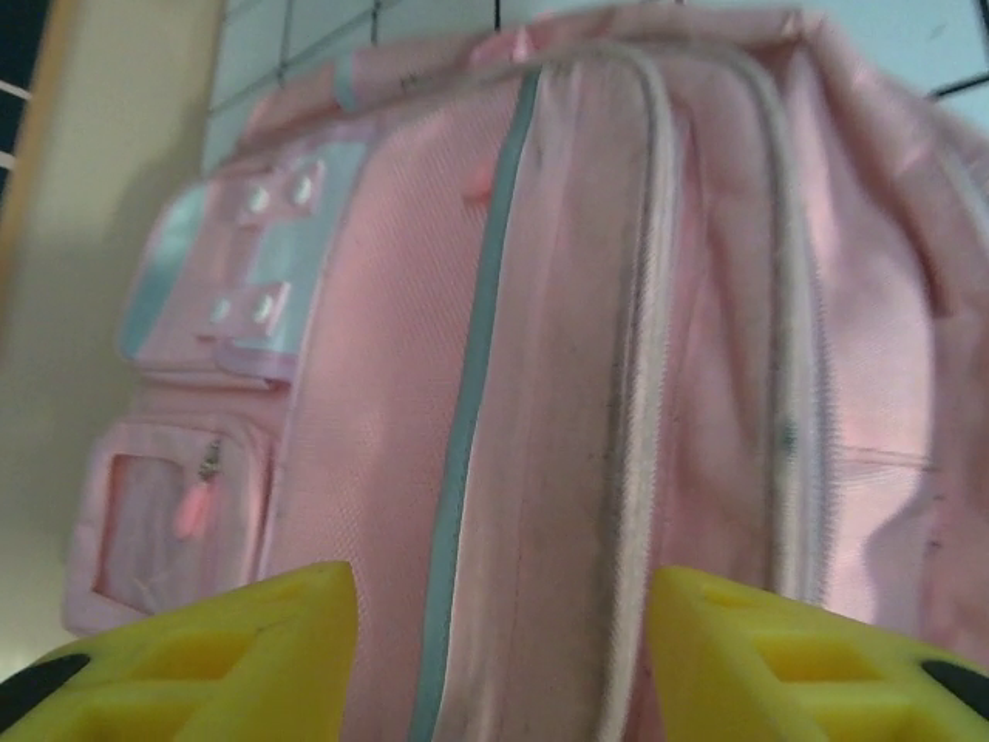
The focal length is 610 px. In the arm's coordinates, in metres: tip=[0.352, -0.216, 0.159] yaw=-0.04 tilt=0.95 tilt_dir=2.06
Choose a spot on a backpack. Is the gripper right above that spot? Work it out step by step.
Backpack: at (410, 320)
Spot straight below the gripper: (623, 590)
Error right in the picture: about -0.069 m
Error up in the picture: about 0.080 m
Picture right, in the arm's axes = (cos(yaw), sin(yaw)) = (cos(-0.04), sin(-0.04)) = (0.999, -0.040)
Picture up, in the arm's axes = (-sin(yaw), cos(yaw)) = (0.040, 0.999)
Move = error right * picture right + error up * picture up = -0.069 * (0.999, -0.040) + 0.080 * (0.040, 0.999) = (-0.066, 0.083) m
Target = tip + move = (0.352, -0.216) + (-0.066, 0.083) = (0.286, -0.133) m
Distance to move = sqrt((-0.066)^2 + 0.083^2) = 0.106 m
Lined up (within 0.02 m)? 0.106 >= 0.02, so no
